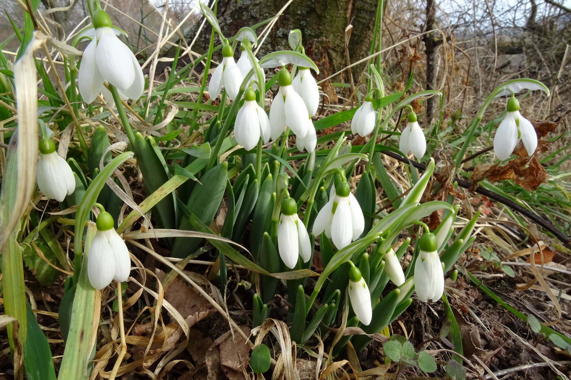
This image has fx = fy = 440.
the white snowdrop petal at pixel (90, 74) further than 20 centimetres from cam
no

distance from camera to the spot at pixel (182, 210), in cm?
18.6 centimetres

Depth estimate for the green flower stem at pixel (122, 114), please. I need it in cm.
15.9 centimetres

Estimate, in the real 3D scene, the distance from the white snowdrop petal at pixel (90, 74) to the green flower stem at pixel (122, 114). I need it in cm.
2.1 centimetres

How far is the spot at pixel (53, 281) to the spot at pixel (341, 222), in cm?
12.2 centimetres

Need to know the nearer one: the spot at pixel (53, 281) or the spot at pixel (341, 222).
the spot at pixel (341, 222)

What's the range from the camera to the spot at pixel (113, 206), in cm?
18.5 centimetres

What is the true 3D distance from the spot at pixel (182, 210) to the spot at pixel (113, 206), in cm?
2.9 centimetres

